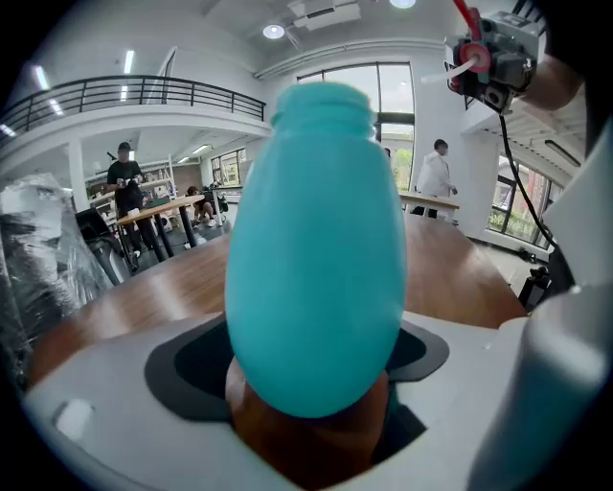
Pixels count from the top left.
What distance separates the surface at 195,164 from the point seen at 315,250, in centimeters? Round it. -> 743 centimetres
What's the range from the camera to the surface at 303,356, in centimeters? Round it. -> 5 centimetres
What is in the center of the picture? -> A teal bottle
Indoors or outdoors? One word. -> Indoors
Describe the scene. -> A fisheye view shows a teal bottle without a cap close to the camera, with a brown wooden tabletop behind it. In the background, a few people are in a bright, white-walled room with tall windows and a railed balcony. Something wrapped in clear plastic is on the left, and a mechanical device with red and white parts is at the upper right.
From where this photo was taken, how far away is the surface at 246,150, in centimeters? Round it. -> 479 centimetres
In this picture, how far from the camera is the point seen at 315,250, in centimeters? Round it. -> 5 centimetres
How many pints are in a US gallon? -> 8 pints
